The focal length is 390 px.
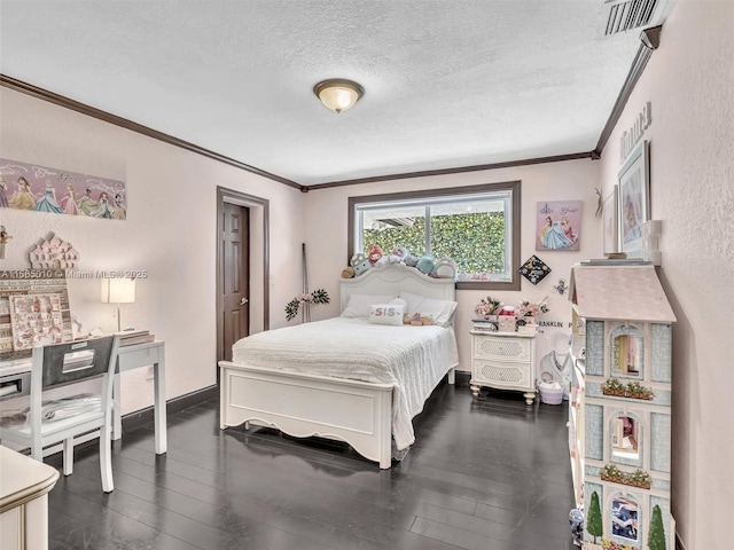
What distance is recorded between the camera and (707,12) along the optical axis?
143cm

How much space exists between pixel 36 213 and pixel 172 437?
74.4 inches

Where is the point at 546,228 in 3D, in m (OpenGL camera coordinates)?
(1.95, 0.50, -4.20)

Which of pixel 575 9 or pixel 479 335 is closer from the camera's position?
pixel 575 9

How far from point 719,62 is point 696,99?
20cm

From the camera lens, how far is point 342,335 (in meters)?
3.43

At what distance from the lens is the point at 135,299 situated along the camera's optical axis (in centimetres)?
327

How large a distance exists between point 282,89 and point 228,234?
2.31m

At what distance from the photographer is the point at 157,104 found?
2887 millimetres

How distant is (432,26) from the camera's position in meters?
1.99

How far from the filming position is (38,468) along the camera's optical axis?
0.87m

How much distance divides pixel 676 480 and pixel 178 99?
12.2ft

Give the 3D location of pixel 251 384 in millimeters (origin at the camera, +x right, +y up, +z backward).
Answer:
(-913, -868, -3072)

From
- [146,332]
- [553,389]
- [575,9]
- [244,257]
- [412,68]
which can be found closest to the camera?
[575,9]

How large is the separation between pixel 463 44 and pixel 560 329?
3.12 m

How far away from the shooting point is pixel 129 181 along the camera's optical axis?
3230 mm

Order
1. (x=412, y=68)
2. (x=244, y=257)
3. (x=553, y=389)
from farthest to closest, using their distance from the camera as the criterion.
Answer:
(x=244, y=257)
(x=553, y=389)
(x=412, y=68)

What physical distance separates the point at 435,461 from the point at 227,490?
4.42 ft

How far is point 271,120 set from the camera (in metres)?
3.20

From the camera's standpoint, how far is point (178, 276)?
3672 mm

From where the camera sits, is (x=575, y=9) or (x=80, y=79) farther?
(x=80, y=79)

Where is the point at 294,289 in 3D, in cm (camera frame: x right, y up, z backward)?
(-101, -20, -539)

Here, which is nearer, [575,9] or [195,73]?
[575,9]
